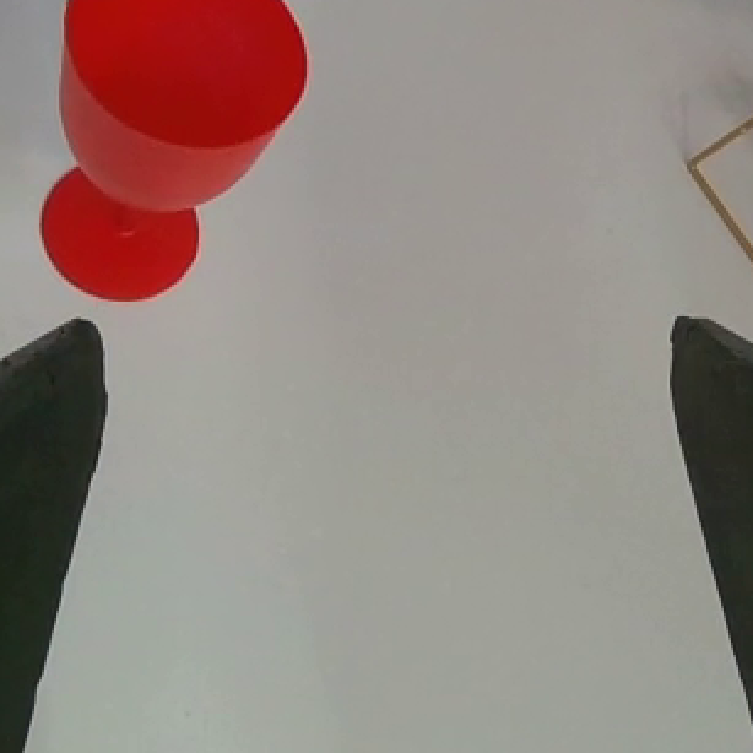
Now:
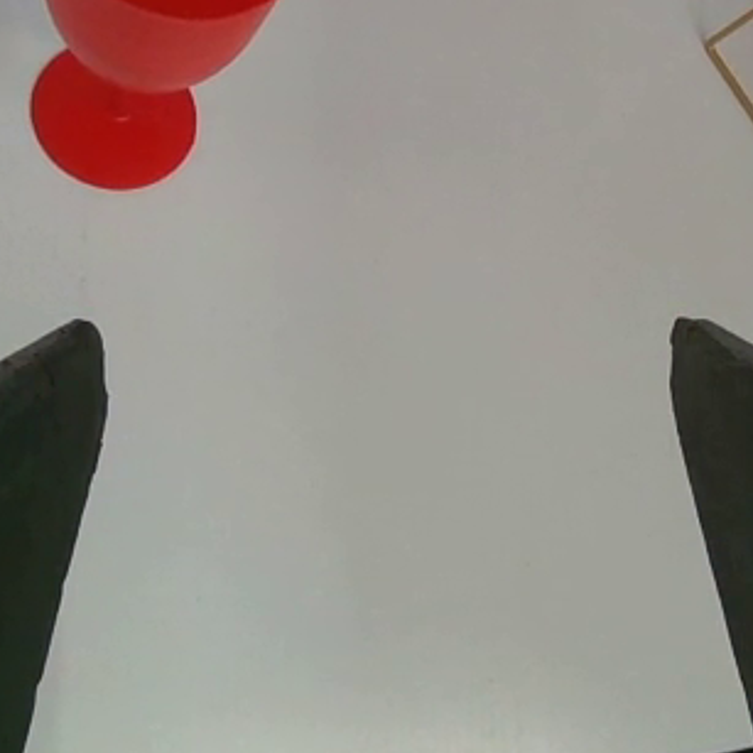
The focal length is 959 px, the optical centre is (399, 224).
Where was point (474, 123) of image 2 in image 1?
[465, 240]
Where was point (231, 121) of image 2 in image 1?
[236, 240]
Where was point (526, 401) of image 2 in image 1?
[516, 513]
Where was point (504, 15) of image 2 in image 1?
[494, 137]
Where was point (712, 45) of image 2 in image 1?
[694, 165]
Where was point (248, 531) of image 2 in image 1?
[239, 643]
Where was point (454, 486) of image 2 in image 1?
[445, 600]
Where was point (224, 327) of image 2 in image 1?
[220, 437]
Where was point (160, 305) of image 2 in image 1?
[158, 415]
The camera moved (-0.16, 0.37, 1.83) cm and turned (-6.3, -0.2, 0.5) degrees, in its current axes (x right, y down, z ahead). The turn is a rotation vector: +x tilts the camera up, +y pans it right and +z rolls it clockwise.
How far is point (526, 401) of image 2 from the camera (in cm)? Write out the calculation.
Same point in image 1: (516, 513)
Lens distortion: small
With the camera's turn undone = (516, 513) rotated by (6.3, 0.2, -0.5) degrees = (518, 400)
Shift in x = 518 − 526 = -8 px, too small to triangulate
Estimated depth ≈ 48.6 cm
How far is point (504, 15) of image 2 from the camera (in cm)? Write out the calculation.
Same point in image 1: (494, 137)
Lens distortion: small
With the camera's turn undone = (494, 137) rotated by (6.3, 0.2, -0.5) degrees = (498, 28)
Shift in y = 28 − 15 = 13 px
Pixels from centre = 28 − 224 = -196 px
Depth = (focal length × move down − pixels from centre × move ahead) / shift = (959 × 0.37 − (-196) × 1.83) / 13 = (354.83 − (-358.68)) / 13 = 713.51 / 13 = 54.9 cm
